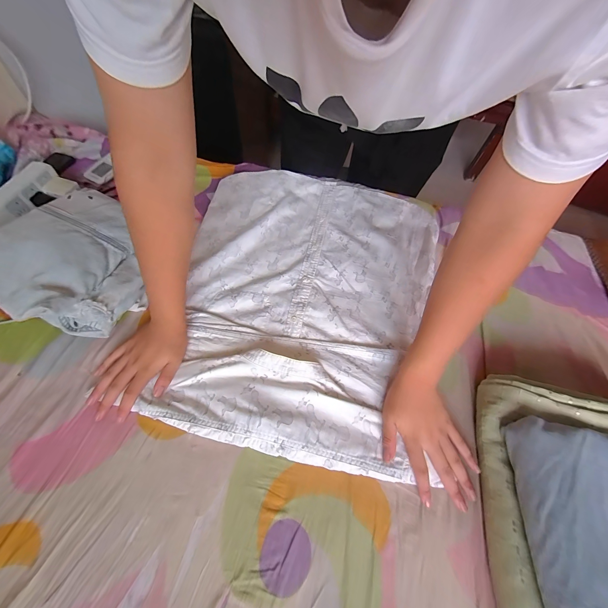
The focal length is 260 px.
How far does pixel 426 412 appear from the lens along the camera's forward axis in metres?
0.372

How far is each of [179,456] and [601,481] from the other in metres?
0.527

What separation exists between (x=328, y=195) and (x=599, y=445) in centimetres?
62.3

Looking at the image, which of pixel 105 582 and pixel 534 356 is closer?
pixel 105 582

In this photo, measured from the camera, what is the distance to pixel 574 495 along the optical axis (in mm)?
287

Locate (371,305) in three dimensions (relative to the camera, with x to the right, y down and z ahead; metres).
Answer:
(0.132, 0.004, 0.509)

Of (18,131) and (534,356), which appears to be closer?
(534,356)

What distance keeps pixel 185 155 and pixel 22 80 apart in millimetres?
803

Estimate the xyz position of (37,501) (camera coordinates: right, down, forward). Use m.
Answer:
(-0.349, 0.258, 0.339)

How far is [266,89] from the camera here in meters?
1.400

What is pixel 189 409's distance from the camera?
15.60 inches

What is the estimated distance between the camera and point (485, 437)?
37.7cm

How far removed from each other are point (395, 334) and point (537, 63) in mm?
372

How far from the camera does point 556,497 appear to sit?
29.1 centimetres

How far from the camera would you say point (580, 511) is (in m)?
0.279

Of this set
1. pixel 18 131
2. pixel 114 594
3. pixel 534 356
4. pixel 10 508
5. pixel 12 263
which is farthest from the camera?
pixel 18 131

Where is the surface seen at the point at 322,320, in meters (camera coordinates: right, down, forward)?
(0.034, 0.031, 0.482)

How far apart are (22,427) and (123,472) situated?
172 millimetres

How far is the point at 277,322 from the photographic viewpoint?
0.481 metres

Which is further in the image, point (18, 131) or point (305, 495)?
point (18, 131)

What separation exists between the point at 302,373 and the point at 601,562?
370 mm

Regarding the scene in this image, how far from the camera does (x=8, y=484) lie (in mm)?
347

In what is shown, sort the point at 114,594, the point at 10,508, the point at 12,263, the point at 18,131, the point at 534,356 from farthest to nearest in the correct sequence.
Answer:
the point at 18,131, the point at 534,356, the point at 12,263, the point at 10,508, the point at 114,594
